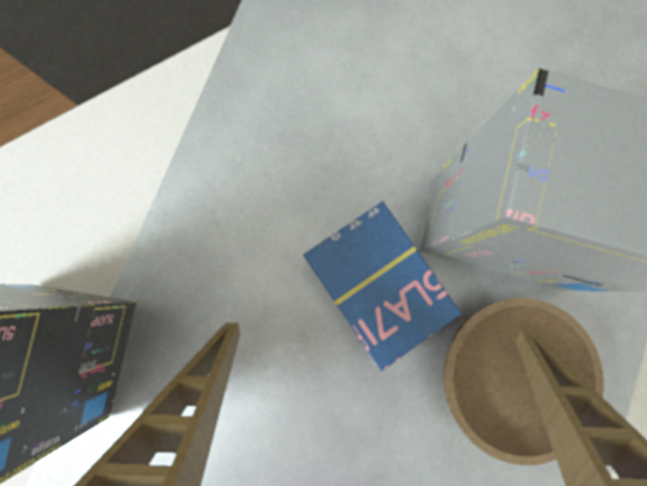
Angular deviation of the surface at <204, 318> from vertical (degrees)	90
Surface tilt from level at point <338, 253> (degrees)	0
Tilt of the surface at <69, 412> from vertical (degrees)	0
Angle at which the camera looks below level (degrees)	83
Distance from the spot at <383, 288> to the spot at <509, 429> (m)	0.10
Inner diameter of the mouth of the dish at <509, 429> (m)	0.07
